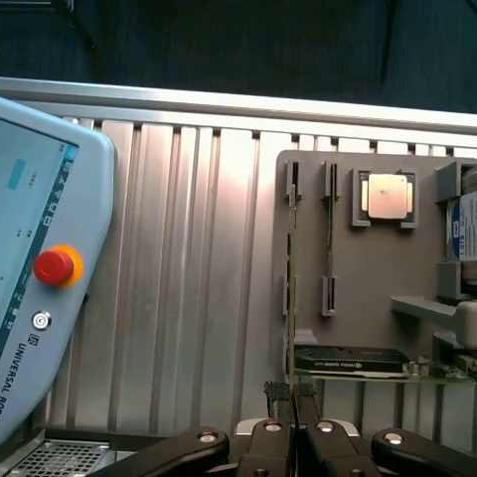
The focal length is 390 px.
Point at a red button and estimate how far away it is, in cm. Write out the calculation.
Position in the image: (53, 268)
Edges: (53, 250), (53, 285)
Apparent size = 285 - 250 = 35 px
Physical size ≈ 2.9 cm
Distance = focal length * physical size / apparent size = 390 * 2.9 / 35 = 32.3 cm
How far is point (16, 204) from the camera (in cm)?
34.8
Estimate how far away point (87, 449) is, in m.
0.354
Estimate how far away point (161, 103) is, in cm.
39.6
